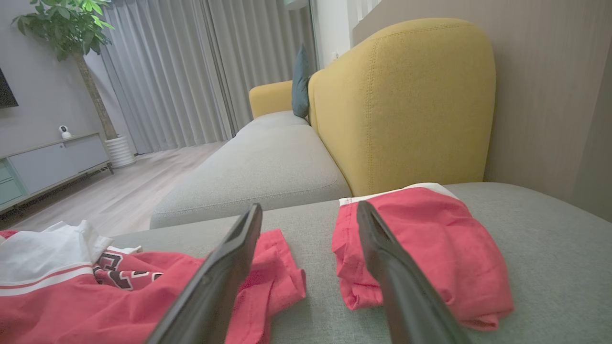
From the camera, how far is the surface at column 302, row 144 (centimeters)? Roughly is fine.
99cm
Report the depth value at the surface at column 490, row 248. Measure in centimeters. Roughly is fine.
22cm
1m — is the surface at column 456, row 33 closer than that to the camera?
Yes
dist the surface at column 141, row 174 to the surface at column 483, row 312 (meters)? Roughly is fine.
2.96m
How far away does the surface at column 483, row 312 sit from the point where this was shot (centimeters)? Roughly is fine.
17cm
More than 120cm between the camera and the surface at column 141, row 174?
Yes
